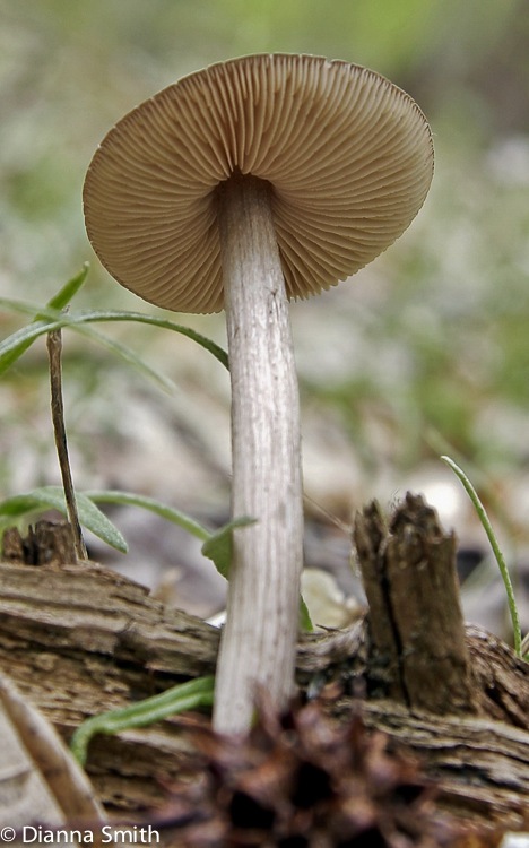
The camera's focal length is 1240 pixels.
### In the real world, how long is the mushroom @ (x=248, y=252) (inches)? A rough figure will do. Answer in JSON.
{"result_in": 4}

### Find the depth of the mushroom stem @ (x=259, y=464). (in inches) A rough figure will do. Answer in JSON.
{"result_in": 7}

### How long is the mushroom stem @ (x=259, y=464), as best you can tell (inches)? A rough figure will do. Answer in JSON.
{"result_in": 3}

